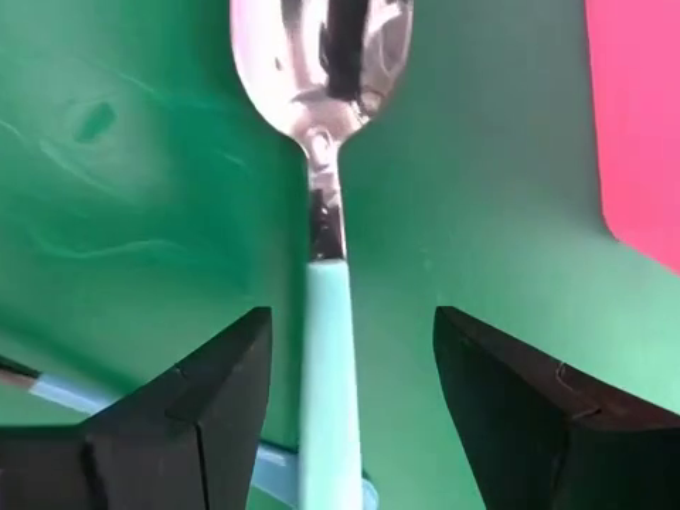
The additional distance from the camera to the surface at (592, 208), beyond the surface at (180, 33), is 4.3 cm.
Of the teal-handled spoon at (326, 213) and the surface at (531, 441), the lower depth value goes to the surface at (531, 441).
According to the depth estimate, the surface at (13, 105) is 9.4 cm from the camera.
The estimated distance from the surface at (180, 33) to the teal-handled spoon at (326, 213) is 5.1 cm.
